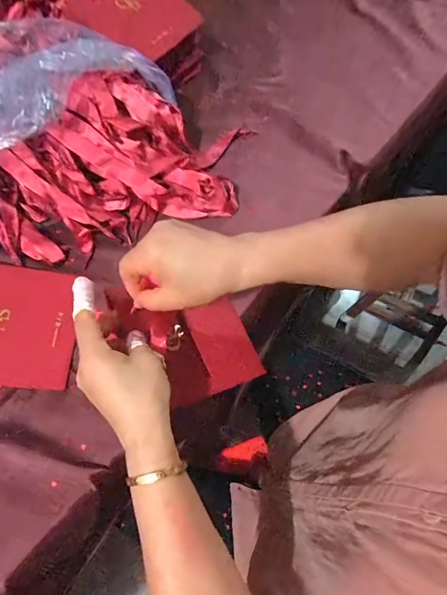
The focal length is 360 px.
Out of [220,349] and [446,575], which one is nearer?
[446,575]

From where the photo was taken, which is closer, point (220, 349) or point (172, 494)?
point (172, 494)

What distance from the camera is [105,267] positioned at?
455 millimetres

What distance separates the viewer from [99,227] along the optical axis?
1.521 feet

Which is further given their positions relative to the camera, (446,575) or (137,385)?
(137,385)

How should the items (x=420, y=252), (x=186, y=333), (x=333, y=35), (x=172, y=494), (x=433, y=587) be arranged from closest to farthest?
(x=433, y=587)
(x=172, y=494)
(x=420, y=252)
(x=186, y=333)
(x=333, y=35)

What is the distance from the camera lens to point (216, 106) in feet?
2.019

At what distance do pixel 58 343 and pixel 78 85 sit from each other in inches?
12.38

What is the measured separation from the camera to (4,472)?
12.84 inches

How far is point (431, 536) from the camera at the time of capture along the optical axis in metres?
0.194

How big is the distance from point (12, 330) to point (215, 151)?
361 millimetres

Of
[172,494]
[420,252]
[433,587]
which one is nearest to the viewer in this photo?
[433,587]

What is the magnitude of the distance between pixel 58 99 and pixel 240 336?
0.365 m

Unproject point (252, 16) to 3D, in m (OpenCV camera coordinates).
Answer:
(0.048, -0.501, 0.764)

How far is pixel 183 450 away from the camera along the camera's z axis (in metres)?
0.616

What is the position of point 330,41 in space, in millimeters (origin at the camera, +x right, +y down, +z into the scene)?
(189, -451, 756)

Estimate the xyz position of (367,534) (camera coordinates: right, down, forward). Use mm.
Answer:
(97, 162, 228)

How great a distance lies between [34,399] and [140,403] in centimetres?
16.5

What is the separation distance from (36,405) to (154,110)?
1.290ft

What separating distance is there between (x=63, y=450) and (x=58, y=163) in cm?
34.6

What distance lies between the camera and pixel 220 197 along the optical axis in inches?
19.87

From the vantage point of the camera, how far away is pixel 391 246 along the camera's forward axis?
33.6cm

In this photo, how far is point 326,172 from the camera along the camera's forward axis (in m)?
0.548
